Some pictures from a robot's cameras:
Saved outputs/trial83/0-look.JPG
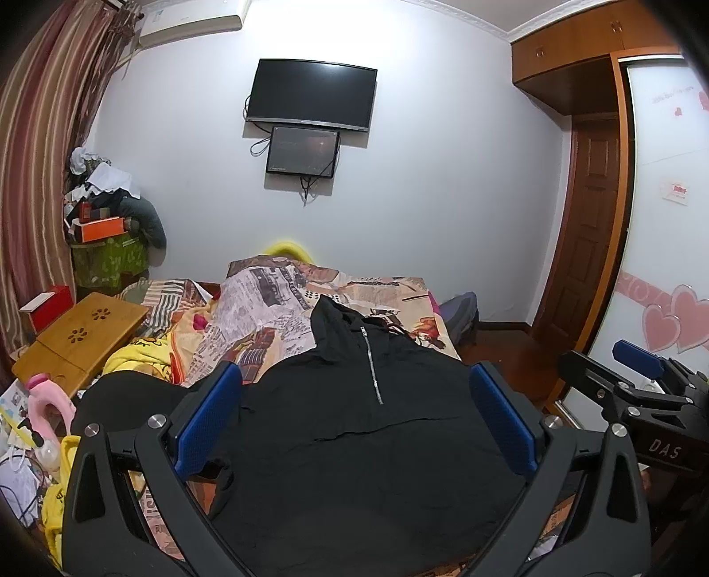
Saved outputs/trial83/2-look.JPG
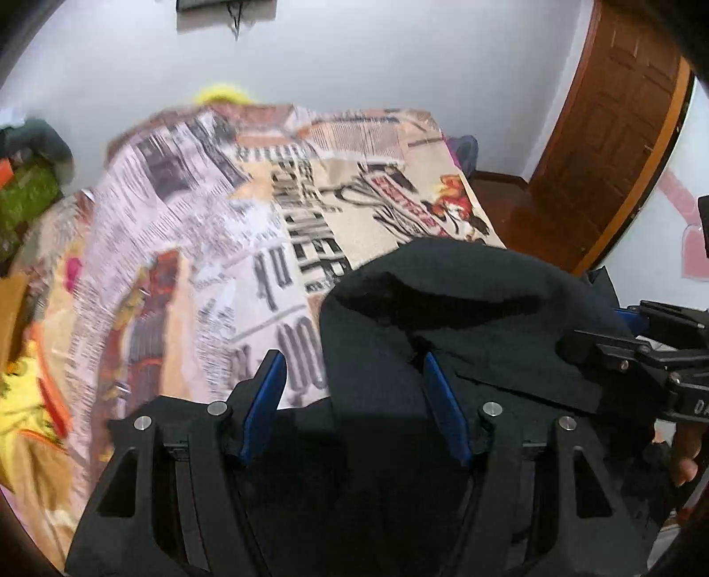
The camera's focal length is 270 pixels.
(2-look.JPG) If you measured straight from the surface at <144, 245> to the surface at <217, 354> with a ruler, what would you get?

0.7 ft.

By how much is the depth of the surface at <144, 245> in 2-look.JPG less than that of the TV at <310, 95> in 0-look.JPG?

3.3 ft.

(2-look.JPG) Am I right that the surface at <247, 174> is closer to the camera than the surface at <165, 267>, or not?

Nope.

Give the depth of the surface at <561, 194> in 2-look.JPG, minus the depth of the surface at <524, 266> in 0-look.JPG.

-1.5 ft.

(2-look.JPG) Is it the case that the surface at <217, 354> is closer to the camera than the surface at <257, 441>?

Nope.

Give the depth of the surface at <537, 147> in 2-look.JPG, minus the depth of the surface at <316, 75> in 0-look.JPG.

1.1 ft.

